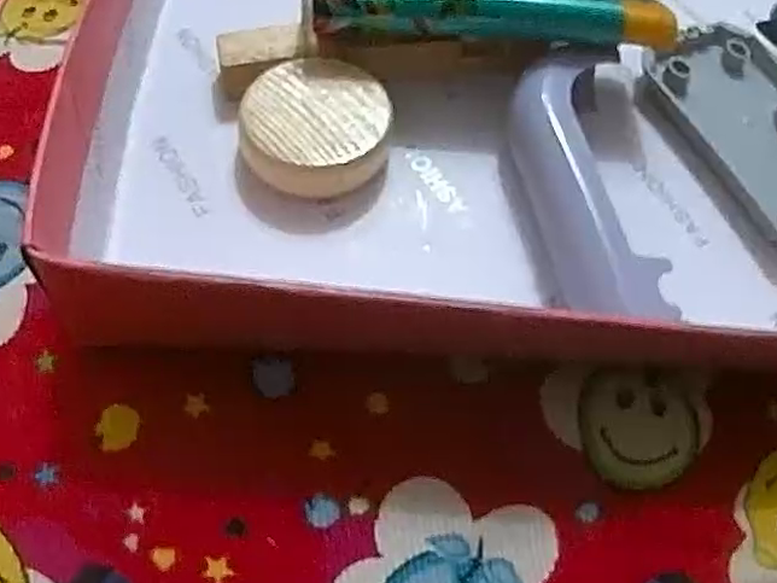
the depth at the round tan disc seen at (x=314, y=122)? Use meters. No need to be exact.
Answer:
Roughly 0.14 m.
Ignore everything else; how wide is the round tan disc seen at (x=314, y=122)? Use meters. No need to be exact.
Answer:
Looks like 0.03 m.
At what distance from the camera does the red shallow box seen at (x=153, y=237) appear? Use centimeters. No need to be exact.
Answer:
I'd estimate 14 cm.
